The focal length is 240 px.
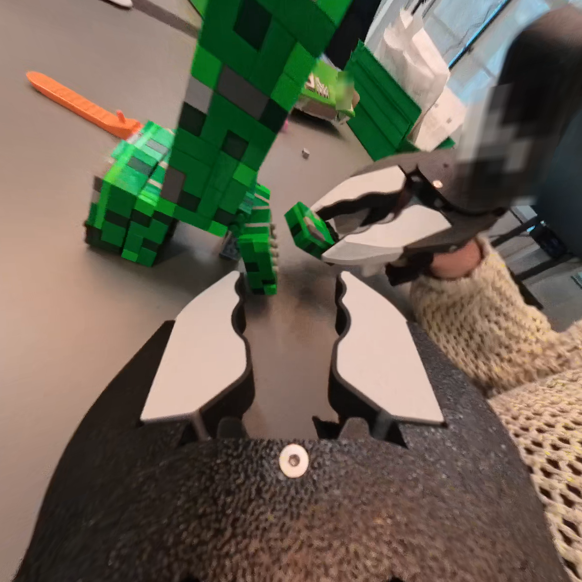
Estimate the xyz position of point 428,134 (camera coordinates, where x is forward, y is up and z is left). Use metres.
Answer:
(0.658, 0.423, -0.370)

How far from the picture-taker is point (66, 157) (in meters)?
0.155

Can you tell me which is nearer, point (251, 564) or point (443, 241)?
point (251, 564)

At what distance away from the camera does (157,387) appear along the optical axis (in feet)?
0.222

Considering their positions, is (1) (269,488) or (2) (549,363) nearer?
(1) (269,488)

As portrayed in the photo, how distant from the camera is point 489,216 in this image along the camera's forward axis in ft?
0.575

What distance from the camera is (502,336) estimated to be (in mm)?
248

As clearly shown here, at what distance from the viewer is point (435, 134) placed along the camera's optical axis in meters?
0.649

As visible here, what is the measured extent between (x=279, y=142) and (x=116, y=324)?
32.8cm

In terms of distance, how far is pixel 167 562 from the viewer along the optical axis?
0.124ft

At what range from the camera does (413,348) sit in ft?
0.264

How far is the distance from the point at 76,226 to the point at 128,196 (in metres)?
0.054

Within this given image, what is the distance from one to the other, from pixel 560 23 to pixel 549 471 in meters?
0.239

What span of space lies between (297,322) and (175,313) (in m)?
0.088

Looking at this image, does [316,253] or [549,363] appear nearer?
[316,253]

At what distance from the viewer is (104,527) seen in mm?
41

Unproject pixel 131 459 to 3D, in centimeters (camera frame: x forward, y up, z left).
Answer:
(5.3, -3.7, 3.5)

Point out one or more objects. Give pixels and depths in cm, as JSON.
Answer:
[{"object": "thin leg", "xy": [261, 252], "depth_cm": 13.7}, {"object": "small green foot block", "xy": [307, 227], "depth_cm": 16.9}, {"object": "knit sleeve", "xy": [472, 329], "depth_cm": 25.7}, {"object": "green ribbed panel", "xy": [385, 103], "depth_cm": 55.3}, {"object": "orange brick separator", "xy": [81, 103], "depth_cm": 17.6}]
